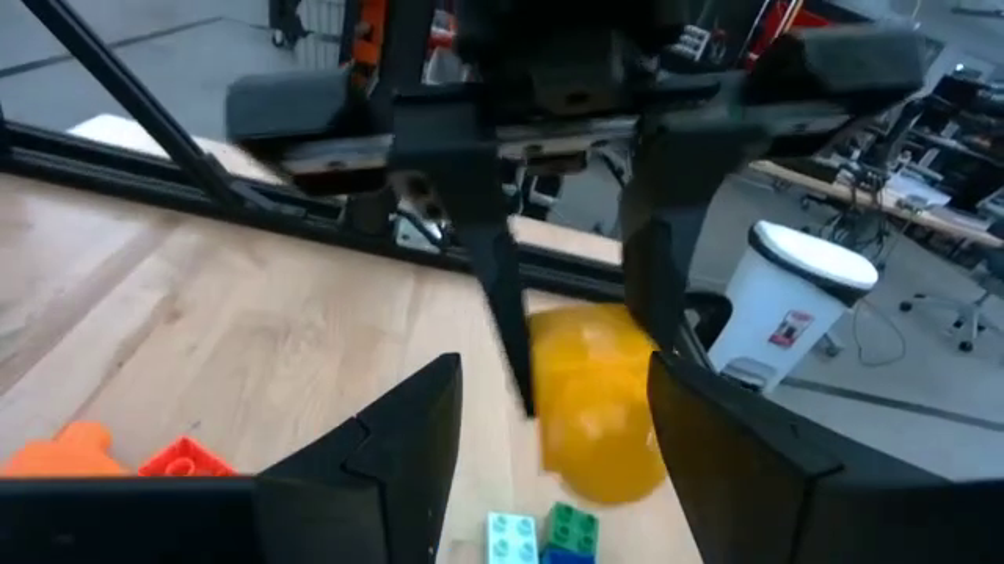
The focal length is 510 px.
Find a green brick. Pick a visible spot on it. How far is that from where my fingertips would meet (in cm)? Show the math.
Where the fingertips would meet: pixel (554, 371), depth: about 10.9 cm
Green brick: pixel (573, 525), depth: about 32.6 cm
Ahead = object depth - fingertip depth = 32.6 - 10.9 = 21.7 cm
Right of the fingertips: about 3.4 cm
Down from the fingertips: about 13.7 cm
Straight-line distance = sqrt(ahead^2 + right^2 + down^2) = sqrt(21.7^2 + 3.4^2 + 13.7^2) = 25.9 cm
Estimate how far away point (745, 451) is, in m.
0.069
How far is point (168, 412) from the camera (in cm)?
33.2
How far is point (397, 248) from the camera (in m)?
0.550
